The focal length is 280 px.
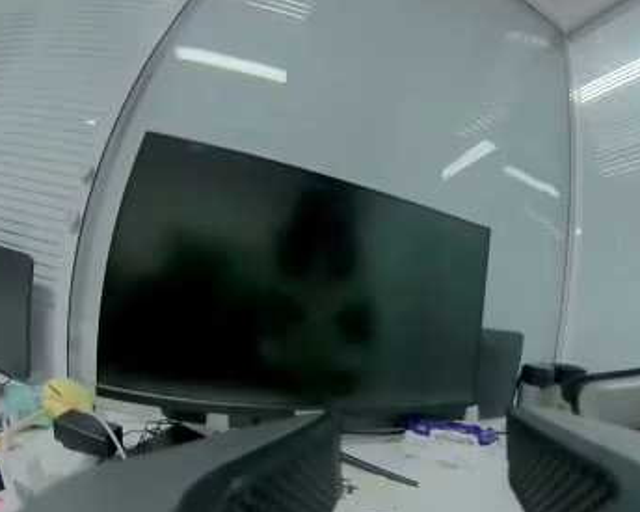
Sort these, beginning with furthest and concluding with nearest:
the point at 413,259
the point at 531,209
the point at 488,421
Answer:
the point at 531,209
the point at 488,421
the point at 413,259

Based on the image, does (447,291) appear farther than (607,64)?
No

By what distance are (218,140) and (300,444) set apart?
2.032ft

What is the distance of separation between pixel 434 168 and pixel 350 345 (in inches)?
18.86

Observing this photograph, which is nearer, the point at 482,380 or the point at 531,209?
the point at 482,380

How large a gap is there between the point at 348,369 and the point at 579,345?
29.50 inches

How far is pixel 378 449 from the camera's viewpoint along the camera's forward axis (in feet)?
1.487

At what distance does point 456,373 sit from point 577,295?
588mm

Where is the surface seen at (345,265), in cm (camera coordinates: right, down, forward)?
(3.7, 1.4, 42.6)

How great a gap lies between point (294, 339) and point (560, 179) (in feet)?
3.183

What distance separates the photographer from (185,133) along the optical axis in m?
0.578

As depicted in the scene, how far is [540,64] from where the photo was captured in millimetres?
740

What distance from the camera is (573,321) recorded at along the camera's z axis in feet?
2.014

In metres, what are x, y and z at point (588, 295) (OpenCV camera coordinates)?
(0.795, 0.113, 0.577)

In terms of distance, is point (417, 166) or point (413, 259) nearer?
point (413, 259)

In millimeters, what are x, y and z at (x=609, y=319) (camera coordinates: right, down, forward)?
(789, 176, 489)

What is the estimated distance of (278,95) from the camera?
0.605 meters

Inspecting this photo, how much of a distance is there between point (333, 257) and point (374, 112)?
41.3 cm

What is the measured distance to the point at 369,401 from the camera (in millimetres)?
407

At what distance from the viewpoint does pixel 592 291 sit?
56.6 cm

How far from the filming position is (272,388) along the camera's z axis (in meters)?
0.389

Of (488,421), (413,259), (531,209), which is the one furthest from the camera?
(531,209)

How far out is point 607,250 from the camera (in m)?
0.535
